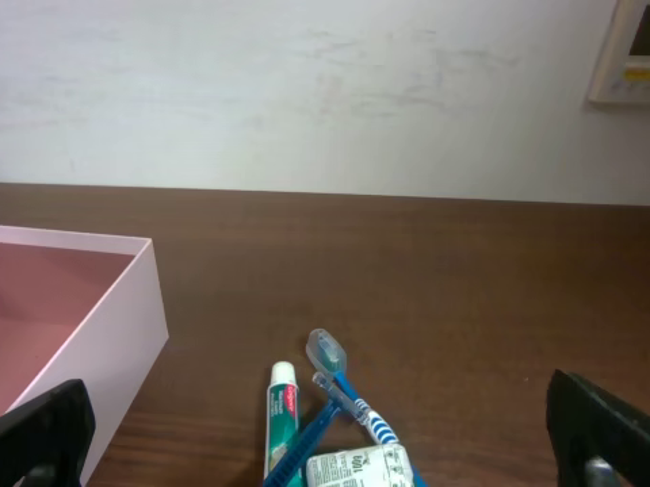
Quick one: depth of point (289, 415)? 0.268 m
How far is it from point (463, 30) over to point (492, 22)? 0.033 m
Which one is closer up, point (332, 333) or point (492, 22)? point (332, 333)
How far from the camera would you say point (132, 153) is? 0.599 m
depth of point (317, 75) 0.551 m
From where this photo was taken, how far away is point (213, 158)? 0.606 m
